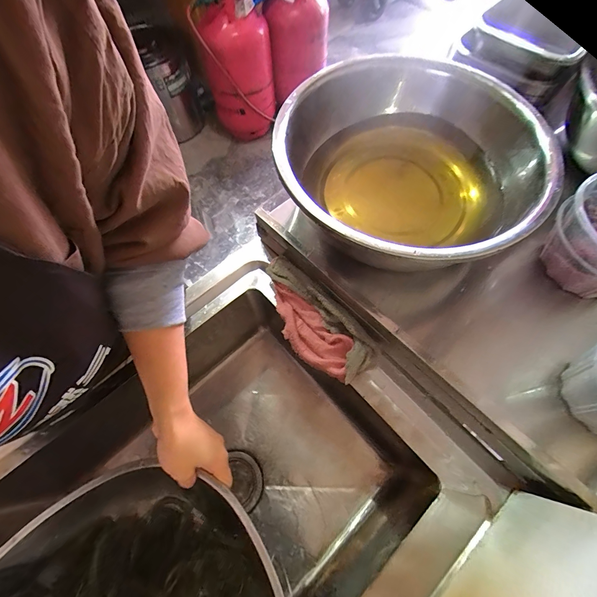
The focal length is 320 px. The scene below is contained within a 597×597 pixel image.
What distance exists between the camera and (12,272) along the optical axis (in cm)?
16.8

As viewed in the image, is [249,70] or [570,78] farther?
[249,70]

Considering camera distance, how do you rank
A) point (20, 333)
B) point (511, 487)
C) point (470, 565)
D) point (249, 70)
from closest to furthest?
point (20, 333) → point (470, 565) → point (511, 487) → point (249, 70)

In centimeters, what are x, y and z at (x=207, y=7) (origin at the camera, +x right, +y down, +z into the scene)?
(-38.5, -122.5, 133.0)

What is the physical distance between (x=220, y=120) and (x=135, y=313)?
168.5cm

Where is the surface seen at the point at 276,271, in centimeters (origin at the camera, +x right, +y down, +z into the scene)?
(-3.7, -4.5, 52.6)

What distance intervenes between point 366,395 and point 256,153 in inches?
66.39

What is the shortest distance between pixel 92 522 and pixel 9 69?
465mm

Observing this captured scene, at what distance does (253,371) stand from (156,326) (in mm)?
398

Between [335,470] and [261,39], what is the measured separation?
1729mm

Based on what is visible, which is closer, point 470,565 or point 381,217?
point 470,565

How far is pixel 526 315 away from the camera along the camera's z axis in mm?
632

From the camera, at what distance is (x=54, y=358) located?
23.2 cm

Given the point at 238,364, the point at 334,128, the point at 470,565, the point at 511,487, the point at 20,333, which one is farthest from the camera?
the point at 238,364

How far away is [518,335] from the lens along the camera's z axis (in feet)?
2.217

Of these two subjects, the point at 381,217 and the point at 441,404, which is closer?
the point at 441,404

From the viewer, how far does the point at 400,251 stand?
370 millimetres

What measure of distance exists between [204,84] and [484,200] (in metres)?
1.567

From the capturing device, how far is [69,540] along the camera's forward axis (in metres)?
0.376

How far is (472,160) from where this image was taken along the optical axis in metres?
0.509

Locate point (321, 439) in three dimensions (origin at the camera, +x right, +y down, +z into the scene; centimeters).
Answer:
(4.5, 27.3, 61.1)

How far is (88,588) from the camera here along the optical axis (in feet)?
1.104

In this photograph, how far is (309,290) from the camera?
0.509 meters
